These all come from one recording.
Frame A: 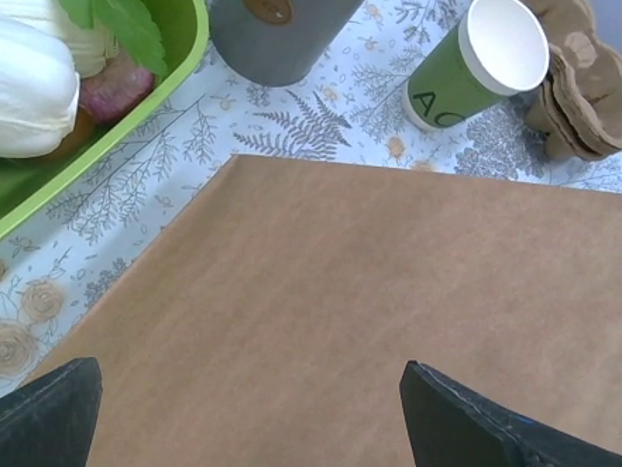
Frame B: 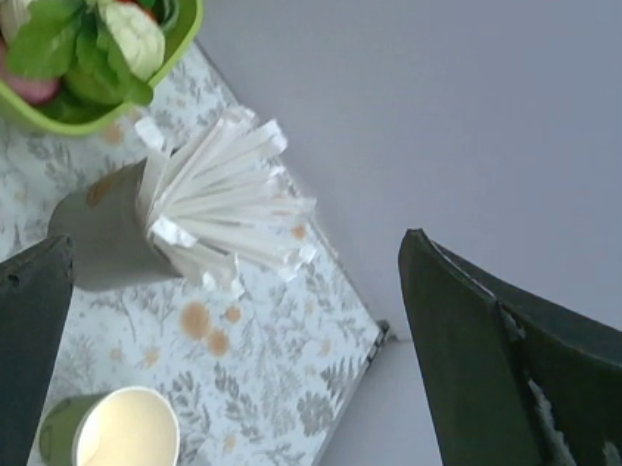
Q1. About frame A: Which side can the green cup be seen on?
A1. Right

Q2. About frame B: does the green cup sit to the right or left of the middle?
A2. Left

